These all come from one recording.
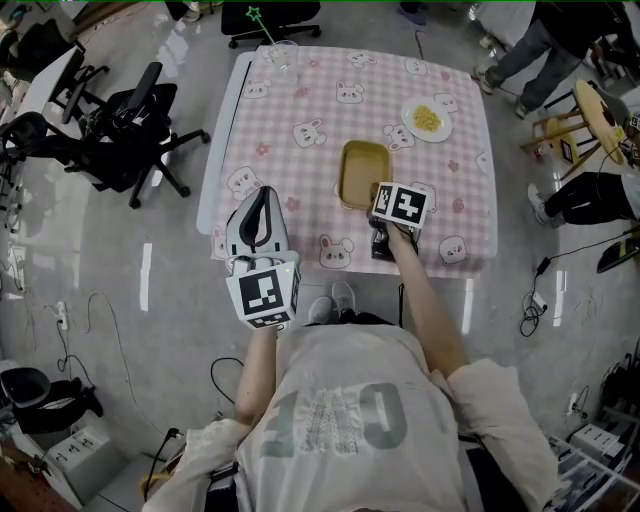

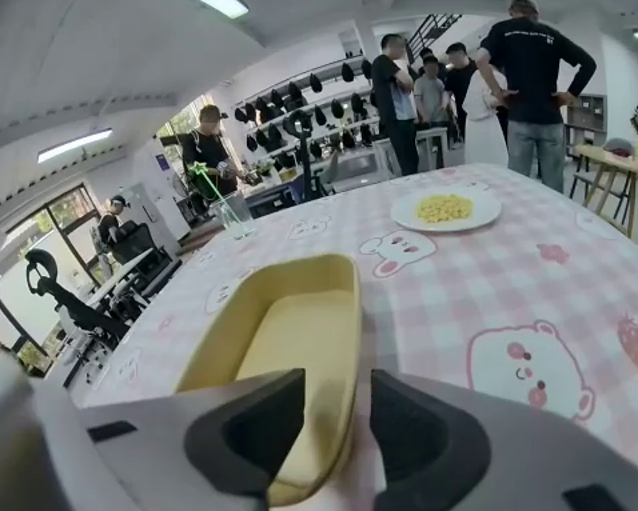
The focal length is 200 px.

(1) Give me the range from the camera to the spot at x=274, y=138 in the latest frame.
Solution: approximately 272.7 cm
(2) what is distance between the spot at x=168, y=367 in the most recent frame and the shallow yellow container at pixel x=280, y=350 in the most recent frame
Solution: approximately 17.2 cm
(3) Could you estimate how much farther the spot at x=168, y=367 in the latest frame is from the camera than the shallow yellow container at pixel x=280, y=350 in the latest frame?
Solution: approximately 2.8 cm
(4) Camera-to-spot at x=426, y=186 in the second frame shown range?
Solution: approximately 37.5 cm
